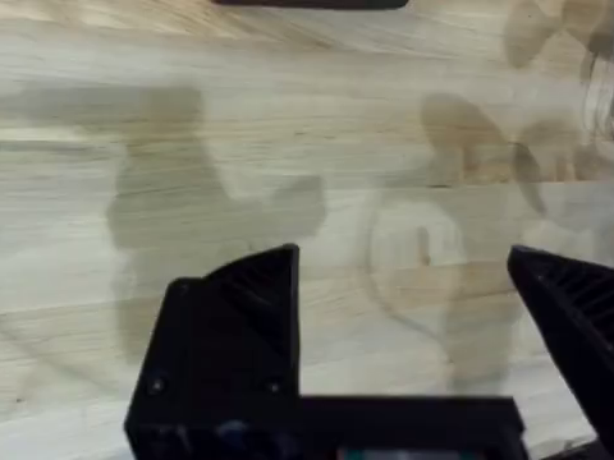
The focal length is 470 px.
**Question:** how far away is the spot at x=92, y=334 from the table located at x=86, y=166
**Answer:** About 14.3 centimetres.

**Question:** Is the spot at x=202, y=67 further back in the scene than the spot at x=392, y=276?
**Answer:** No.

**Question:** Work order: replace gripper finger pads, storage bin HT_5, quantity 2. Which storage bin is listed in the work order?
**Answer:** HT_5

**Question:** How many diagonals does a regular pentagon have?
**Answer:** A regular pentagon has five diagonals.

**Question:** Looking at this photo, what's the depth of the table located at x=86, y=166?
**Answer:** About 38.3 centimetres.

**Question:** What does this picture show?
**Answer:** A black robotic gripper is seen from above a light wooden surface, with several soft shadows falling across the wood.

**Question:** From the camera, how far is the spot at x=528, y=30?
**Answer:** About 55.0 centimetres.

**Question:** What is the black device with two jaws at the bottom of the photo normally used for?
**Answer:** It is used for grasping and holding objects.

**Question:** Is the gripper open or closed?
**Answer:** It is open.

